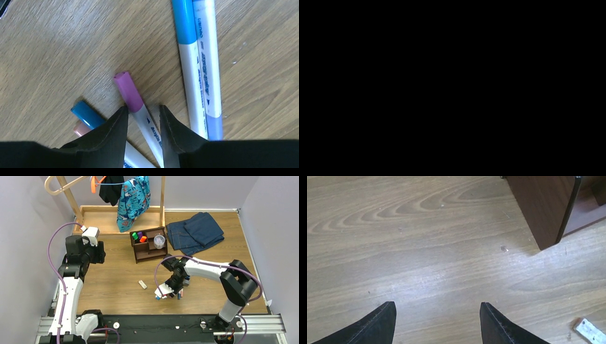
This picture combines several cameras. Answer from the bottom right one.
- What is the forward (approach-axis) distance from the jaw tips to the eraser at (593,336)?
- 70 millimeters
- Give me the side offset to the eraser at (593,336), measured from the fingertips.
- Right by 205 millimeters
